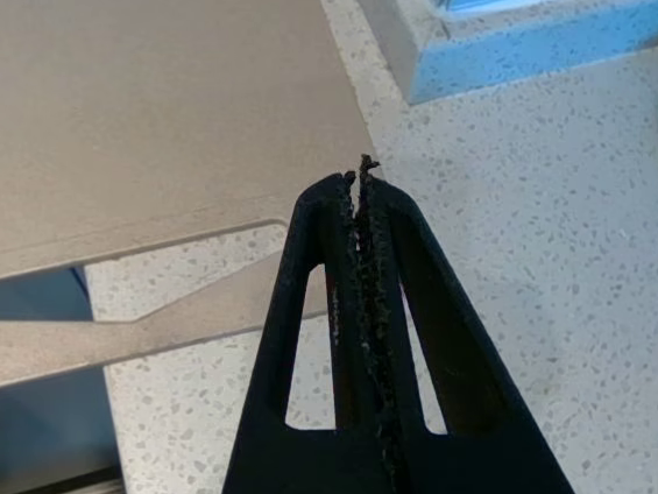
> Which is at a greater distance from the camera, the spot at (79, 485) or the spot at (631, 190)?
spot at (79, 485)
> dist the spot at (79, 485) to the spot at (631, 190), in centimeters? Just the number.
102.0
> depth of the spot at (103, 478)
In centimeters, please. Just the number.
114.1
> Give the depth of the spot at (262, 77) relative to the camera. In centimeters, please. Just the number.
37.3
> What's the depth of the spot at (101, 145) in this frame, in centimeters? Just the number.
35.2
